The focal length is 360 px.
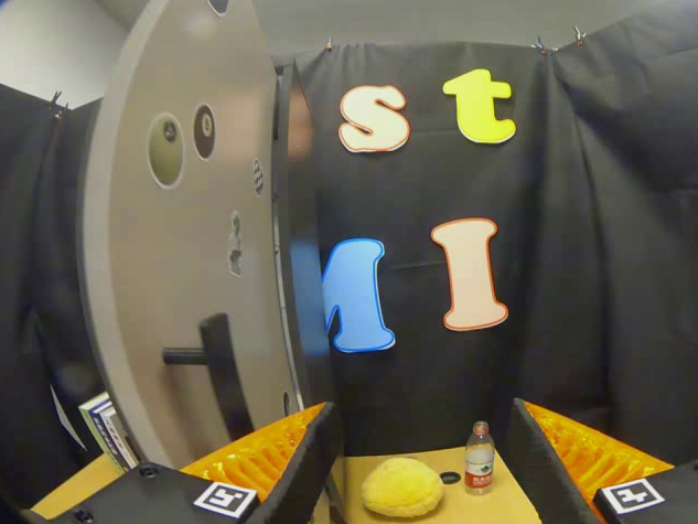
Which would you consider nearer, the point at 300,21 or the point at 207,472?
the point at 207,472

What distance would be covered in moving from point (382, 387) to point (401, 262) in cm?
34.7

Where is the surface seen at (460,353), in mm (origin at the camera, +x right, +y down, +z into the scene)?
(253, 248, 791)

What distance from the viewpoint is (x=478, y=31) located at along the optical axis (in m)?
0.897

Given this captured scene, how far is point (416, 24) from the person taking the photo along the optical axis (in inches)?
37.22

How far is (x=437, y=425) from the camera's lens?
793 millimetres

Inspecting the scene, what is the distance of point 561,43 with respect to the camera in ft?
2.616

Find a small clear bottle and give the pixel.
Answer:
(478, 460)

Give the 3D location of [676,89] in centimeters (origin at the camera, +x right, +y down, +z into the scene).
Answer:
(62.6, -41.9, 41.7)

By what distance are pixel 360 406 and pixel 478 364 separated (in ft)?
1.018

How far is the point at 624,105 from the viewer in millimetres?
565

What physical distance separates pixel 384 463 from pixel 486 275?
530 millimetres

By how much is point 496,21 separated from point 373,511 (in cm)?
160.6

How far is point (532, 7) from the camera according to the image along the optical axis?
2.938 feet

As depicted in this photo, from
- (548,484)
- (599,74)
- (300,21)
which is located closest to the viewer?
(548,484)

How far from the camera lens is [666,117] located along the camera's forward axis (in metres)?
0.464

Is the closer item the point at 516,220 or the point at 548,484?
the point at 548,484

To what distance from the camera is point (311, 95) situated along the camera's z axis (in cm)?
84.4
